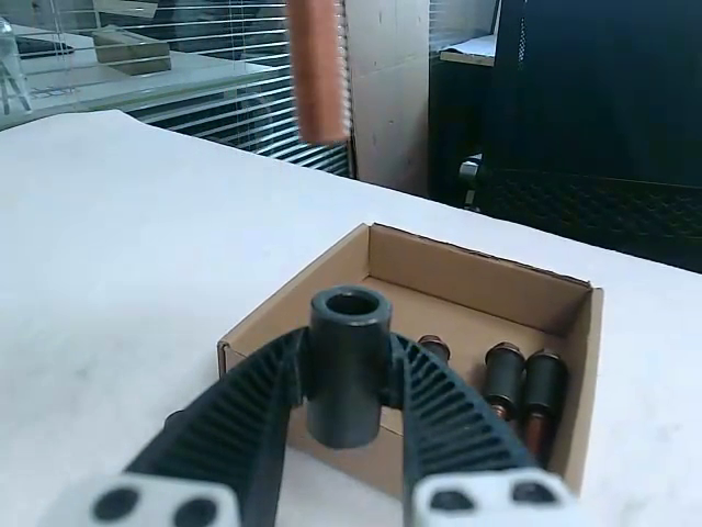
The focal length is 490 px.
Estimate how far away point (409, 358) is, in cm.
11.7
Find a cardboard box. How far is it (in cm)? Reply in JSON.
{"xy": [474, 278], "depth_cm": 31.4}
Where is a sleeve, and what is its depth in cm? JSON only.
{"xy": [349, 331], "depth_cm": 11.2}
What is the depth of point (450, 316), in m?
0.31
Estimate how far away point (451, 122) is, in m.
1.66
